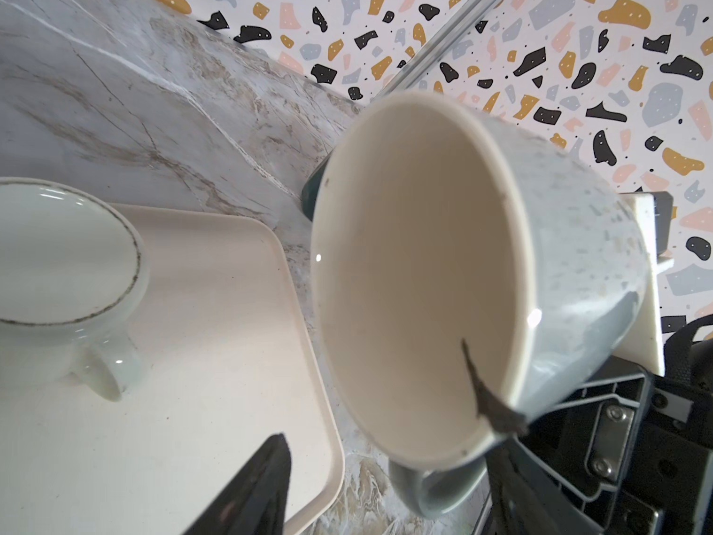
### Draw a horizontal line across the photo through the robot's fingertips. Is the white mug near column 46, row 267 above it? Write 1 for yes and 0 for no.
1

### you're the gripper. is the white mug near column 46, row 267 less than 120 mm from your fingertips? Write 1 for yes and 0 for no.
0

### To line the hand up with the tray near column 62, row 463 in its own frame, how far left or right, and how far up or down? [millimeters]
left 187, down 85

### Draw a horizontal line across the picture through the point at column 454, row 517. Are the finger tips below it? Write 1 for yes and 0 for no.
0

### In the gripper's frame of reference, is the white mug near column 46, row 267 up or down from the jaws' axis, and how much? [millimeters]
up 23

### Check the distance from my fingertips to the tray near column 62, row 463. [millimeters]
212

